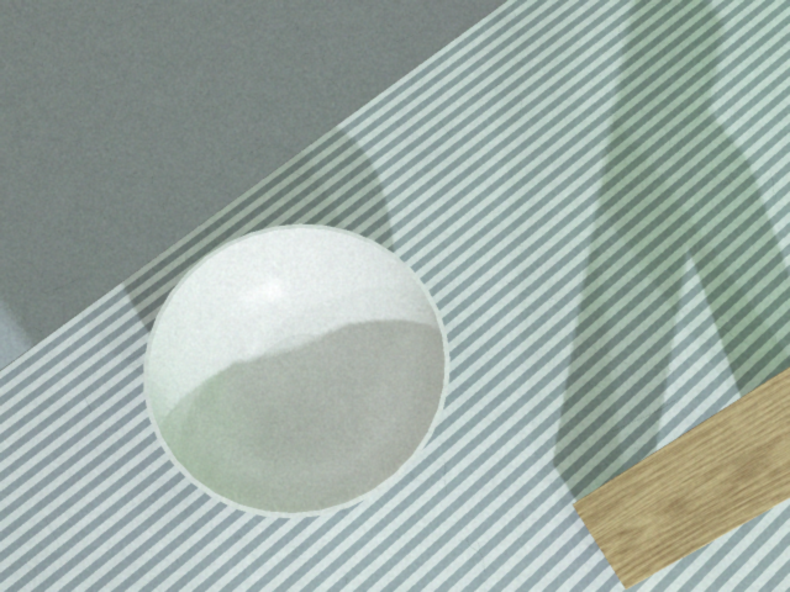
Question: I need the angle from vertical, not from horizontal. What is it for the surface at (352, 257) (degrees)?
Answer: 25 degrees

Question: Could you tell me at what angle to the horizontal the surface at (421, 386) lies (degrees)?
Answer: 55 degrees

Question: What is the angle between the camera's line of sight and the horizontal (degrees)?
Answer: 69 degrees

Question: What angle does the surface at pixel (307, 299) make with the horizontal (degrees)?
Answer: 36 degrees

